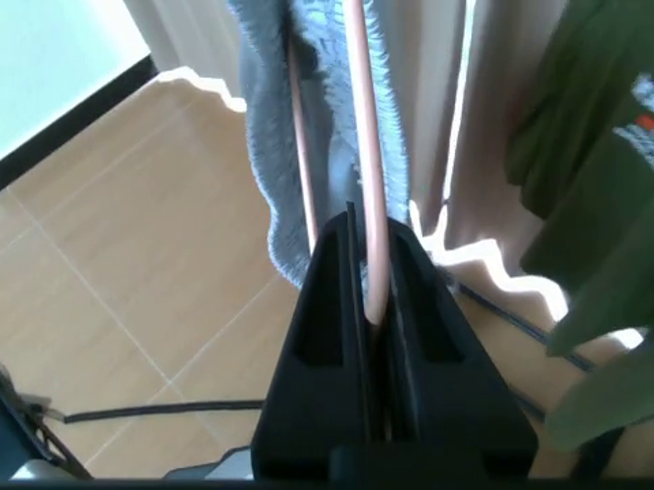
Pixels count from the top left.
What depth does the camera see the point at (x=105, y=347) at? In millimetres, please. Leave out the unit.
1236
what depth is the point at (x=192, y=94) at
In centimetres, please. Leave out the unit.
162.9
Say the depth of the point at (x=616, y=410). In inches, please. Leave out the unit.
19.9
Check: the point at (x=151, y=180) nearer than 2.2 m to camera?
Yes
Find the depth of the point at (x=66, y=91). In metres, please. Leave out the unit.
1.643
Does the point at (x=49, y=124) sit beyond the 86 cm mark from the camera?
Yes
